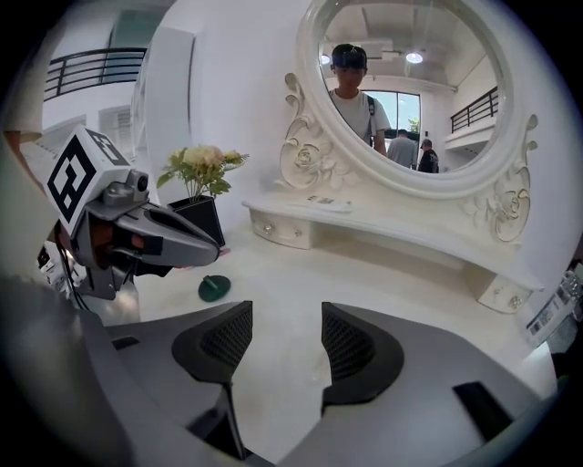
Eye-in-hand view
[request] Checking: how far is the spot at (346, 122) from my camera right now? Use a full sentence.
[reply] The spot at (346, 122) sits 23.2 cm from the camera.
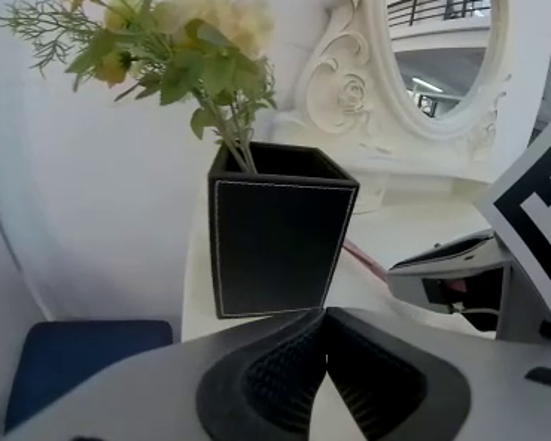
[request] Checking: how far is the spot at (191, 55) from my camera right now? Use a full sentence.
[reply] The spot at (191, 55) sits 12.8 cm from the camera.
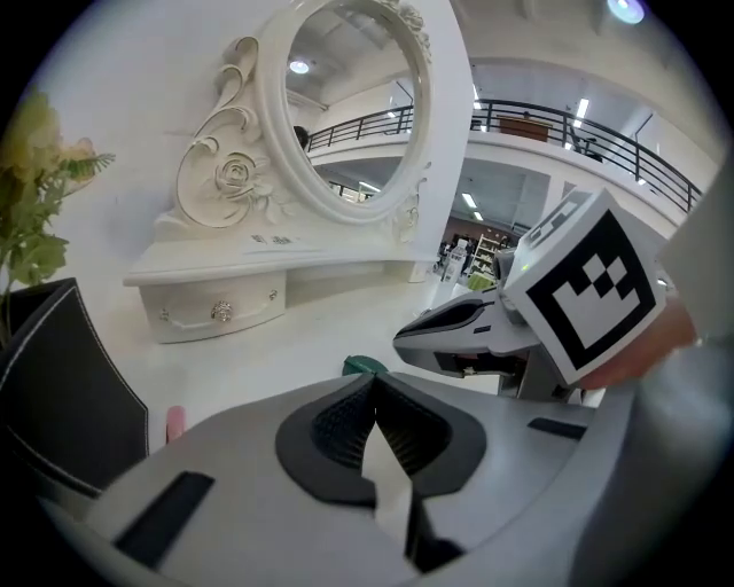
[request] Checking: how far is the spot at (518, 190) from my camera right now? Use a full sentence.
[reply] The spot at (518, 190) sits 254.5 cm from the camera.
